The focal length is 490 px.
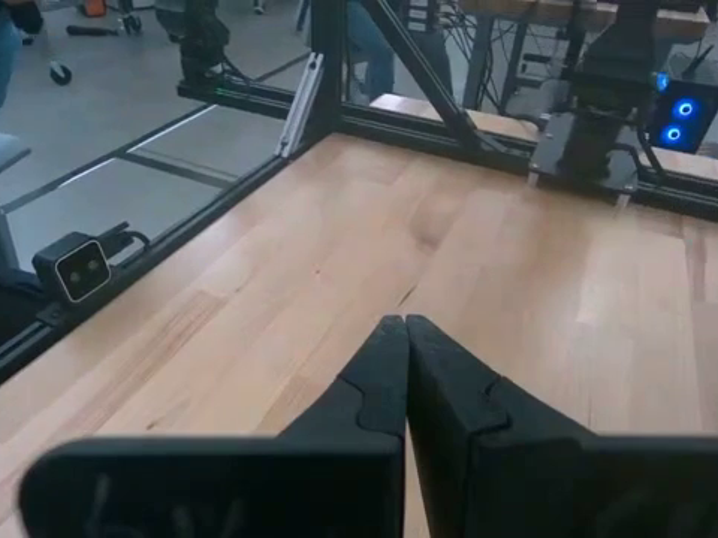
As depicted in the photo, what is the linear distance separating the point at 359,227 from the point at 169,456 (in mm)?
490

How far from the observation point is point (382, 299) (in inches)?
17.10

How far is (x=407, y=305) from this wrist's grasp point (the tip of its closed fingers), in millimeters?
321

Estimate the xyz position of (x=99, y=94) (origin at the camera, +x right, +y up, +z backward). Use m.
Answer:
(-1.559, 1.048, -2.884)

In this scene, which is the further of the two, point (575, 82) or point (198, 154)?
point (198, 154)

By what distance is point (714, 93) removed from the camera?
2.09 m

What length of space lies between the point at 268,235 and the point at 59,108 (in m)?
2.86

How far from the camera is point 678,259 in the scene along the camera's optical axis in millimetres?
495

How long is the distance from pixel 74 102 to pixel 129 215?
1.38m

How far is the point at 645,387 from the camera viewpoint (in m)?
0.37

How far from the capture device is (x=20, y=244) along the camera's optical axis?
1753 mm

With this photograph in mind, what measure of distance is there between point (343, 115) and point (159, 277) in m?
0.38

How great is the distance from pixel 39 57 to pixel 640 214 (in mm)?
4088

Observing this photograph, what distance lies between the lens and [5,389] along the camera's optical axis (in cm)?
34.7

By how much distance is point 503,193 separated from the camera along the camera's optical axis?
1.923ft

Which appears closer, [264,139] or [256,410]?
[256,410]

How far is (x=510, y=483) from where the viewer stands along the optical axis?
0.168 ft

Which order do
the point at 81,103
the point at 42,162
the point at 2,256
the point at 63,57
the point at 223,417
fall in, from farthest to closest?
the point at 63,57, the point at 81,103, the point at 42,162, the point at 2,256, the point at 223,417

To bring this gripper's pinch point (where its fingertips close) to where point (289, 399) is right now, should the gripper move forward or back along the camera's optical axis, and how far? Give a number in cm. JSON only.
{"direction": "forward", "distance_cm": 24.0}

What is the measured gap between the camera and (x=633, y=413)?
350 mm

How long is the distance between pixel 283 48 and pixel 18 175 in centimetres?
205.1

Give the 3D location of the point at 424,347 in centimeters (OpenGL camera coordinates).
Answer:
(1.2, -1.4, -8.8)

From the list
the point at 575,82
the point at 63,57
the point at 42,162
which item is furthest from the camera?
the point at 63,57

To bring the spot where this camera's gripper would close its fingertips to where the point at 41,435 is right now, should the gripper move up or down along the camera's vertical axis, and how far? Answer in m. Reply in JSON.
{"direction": "down", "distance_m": 0.093}

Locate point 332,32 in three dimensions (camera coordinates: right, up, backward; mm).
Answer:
(-34, 309, -629)

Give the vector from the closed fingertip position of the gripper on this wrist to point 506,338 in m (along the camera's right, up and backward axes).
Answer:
(0.112, -0.039, -0.293)

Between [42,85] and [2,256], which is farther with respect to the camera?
[42,85]
